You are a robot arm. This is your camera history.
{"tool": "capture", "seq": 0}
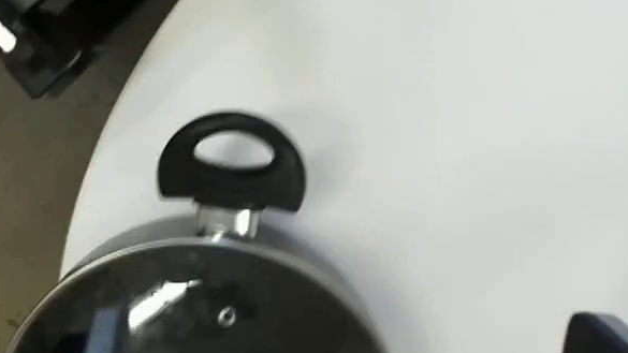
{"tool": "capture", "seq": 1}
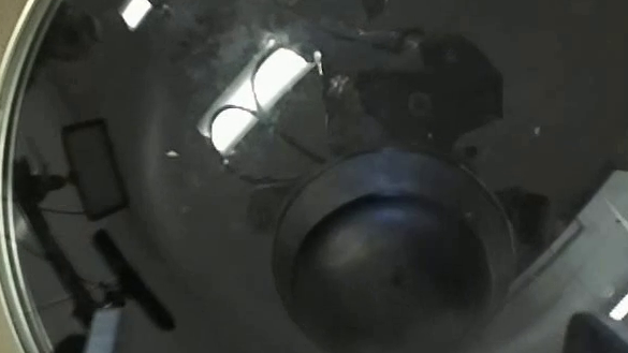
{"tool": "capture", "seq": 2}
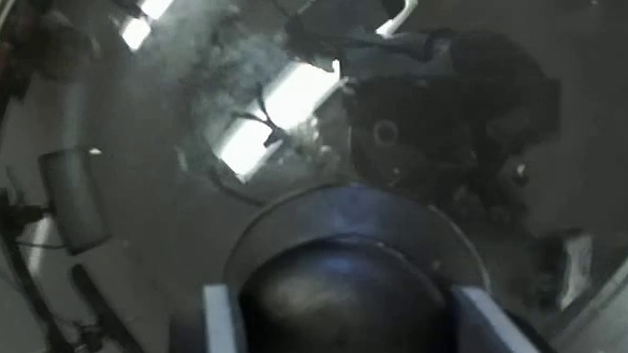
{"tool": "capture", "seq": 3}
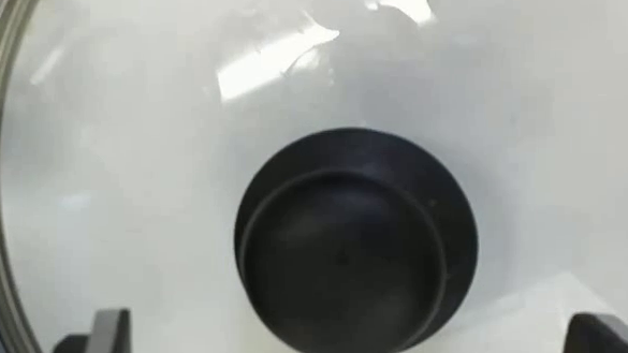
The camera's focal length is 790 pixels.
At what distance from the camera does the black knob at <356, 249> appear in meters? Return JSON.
{"answer_m": 0.181}
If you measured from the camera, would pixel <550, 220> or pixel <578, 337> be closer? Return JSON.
{"answer": "pixel <578, 337>"}
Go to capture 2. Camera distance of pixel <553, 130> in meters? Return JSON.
{"answer_m": 0.230}
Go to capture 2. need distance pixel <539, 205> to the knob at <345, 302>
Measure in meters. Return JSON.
{"answer_m": 0.089}
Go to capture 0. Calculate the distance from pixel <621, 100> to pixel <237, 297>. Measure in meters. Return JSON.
{"answer_m": 0.282}
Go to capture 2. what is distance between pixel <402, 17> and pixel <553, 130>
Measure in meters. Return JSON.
{"answer_m": 0.052}
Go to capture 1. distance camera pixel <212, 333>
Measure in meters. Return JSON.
{"answer_m": 0.337}
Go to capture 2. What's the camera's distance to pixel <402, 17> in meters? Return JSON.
{"answer_m": 0.227}
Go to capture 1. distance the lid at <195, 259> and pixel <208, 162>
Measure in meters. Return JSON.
{"answer_m": 0.043}
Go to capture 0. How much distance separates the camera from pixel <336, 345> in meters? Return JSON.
{"answer_m": 0.478}
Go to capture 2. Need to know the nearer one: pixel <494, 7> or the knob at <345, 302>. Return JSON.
{"answer": "knob at <345, 302>"}
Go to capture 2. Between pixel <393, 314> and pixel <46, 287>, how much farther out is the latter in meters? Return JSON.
{"answer_m": 0.082}
